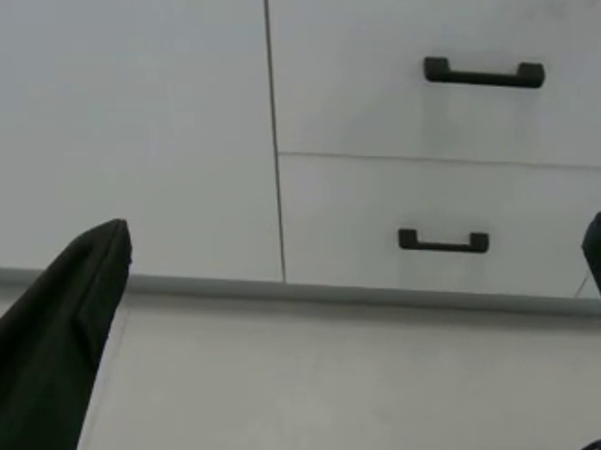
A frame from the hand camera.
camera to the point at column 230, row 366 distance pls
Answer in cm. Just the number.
73.6
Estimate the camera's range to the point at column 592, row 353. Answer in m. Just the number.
0.750
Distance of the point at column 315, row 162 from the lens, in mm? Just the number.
571
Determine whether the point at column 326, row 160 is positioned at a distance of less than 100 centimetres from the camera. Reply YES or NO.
YES
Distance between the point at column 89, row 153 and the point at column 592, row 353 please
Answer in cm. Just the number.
64.5
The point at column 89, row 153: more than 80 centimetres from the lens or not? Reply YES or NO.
NO
